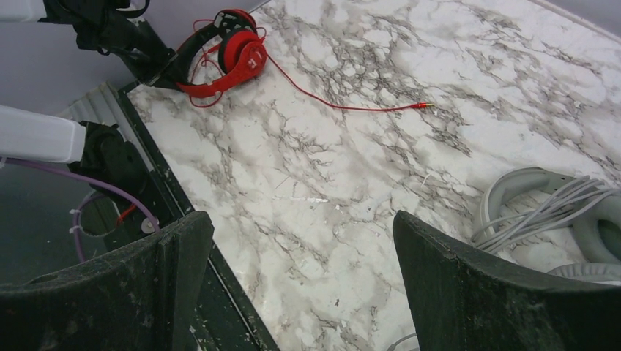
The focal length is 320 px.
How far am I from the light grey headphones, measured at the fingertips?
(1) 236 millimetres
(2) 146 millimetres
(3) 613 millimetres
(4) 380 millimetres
(4)
